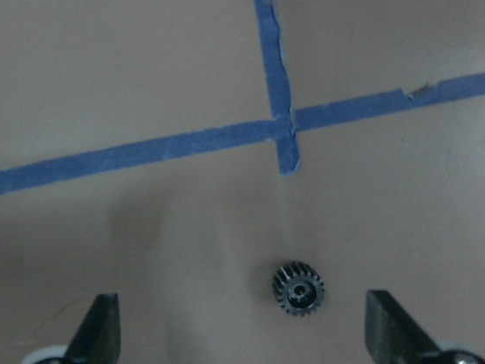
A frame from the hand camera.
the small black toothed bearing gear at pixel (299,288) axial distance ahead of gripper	2.3 centimeters
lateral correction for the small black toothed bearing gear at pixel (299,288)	Right
